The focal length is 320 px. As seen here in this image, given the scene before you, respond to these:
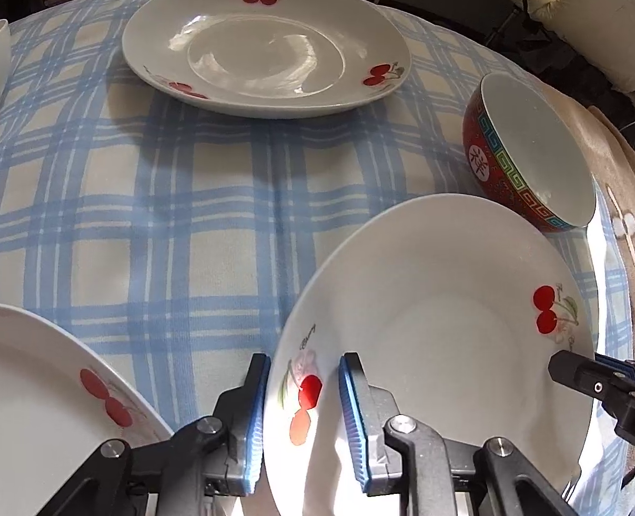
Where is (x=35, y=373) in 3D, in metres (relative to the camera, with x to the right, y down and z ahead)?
(-0.111, 0.043, 0.085)

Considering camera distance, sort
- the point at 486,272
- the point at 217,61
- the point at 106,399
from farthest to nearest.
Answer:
the point at 217,61 > the point at 486,272 > the point at 106,399

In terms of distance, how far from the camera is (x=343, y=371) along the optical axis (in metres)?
0.103

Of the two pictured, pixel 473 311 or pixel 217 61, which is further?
pixel 217 61

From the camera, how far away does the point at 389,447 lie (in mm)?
68

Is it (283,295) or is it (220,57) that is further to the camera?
(220,57)

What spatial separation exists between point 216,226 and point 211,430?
8.9cm

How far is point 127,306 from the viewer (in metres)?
0.117

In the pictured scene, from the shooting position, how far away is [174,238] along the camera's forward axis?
0.429 ft

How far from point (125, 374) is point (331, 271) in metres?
0.092

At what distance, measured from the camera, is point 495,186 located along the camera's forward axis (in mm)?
155

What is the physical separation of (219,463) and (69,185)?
0.139 m

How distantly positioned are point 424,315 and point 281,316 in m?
0.065

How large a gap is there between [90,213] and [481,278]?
0.190m

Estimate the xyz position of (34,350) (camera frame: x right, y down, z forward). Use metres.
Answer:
(-0.104, 0.032, 0.082)

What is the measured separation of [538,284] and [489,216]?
53 millimetres

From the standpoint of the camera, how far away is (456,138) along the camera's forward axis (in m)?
0.203

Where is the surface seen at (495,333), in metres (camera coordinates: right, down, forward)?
(0.095, 0.038, 0.151)

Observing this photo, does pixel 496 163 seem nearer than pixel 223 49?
Yes

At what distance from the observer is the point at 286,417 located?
3.67 inches

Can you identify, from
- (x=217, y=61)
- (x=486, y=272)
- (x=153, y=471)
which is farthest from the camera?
(x=217, y=61)

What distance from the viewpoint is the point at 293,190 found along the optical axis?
0.503 feet

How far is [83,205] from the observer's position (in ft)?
0.392
